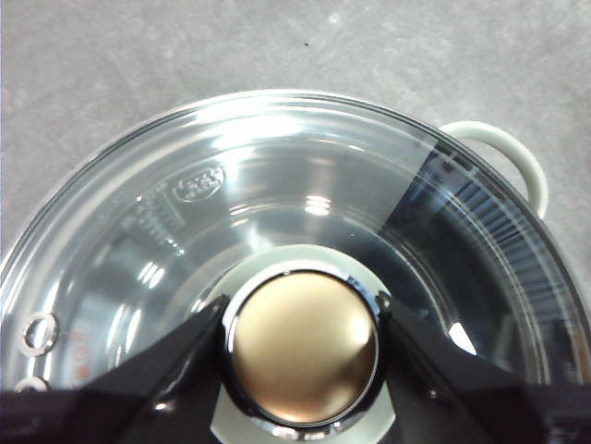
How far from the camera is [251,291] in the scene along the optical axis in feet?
0.39

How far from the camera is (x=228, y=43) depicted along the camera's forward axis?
39.5 cm

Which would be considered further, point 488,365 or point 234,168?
point 234,168

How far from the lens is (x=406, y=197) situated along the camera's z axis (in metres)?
0.21

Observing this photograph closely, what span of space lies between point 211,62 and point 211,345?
0.33 metres

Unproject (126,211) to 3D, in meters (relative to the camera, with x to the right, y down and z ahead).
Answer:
(-0.074, -0.005, 0.178)

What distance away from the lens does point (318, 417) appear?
106 mm

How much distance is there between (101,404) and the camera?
7.9 cm

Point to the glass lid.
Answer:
(278, 185)

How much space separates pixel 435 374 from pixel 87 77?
391 mm

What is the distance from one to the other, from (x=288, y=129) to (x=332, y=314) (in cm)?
10.3

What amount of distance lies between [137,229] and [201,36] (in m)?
0.28

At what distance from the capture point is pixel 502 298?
7.61 inches

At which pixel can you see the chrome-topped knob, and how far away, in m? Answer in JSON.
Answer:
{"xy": [304, 347], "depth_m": 0.111}

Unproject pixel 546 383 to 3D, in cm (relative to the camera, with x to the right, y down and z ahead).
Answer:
(4.6, 3.1, 8.0)

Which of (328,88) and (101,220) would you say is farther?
(328,88)

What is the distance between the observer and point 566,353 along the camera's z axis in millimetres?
174

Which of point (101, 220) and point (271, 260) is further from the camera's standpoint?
point (101, 220)

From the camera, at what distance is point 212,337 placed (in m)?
0.11
